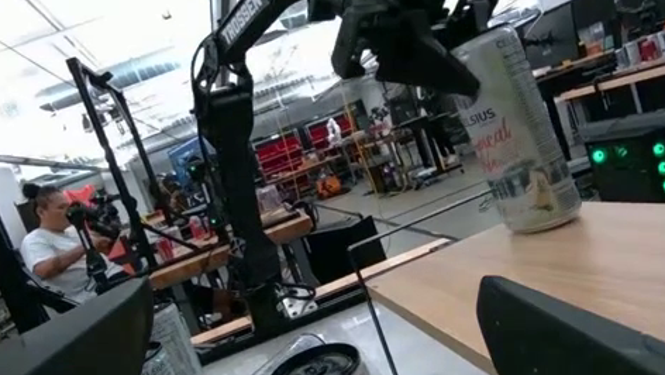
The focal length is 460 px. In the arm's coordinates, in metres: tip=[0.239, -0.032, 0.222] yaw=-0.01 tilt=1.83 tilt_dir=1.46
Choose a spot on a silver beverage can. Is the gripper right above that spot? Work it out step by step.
Silver beverage can: pixel (516, 127)
Going straight down, the gripper lands: below the image
Error right in the image ≈ 0.187 m
Error up in the image ≈ 0.245 m
Image right, in the arm's axes = (cos(yaw), sin(yaw)) = (cos(-0.01), sin(-0.01)) = (1.000, -0.010)
Image up, in the arm's axes = (-sin(yaw), cos(yaw)) = (0.010, 1.000)
Move = error right × image right + error up × image up = 0.187 × (1.000, -0.010) + 0.245 × (0.010, 1.000) = (0.189, 0.243) m
Target = tip + move = (0.239, -0.032) + (0.189, 0.243) = (0.428, 0.211) m
Distance to move = √(0.189² + 0.243²) = 0.308 m
Lined up (within 0.02 m)? 0.308 ≥ 0.02, so no
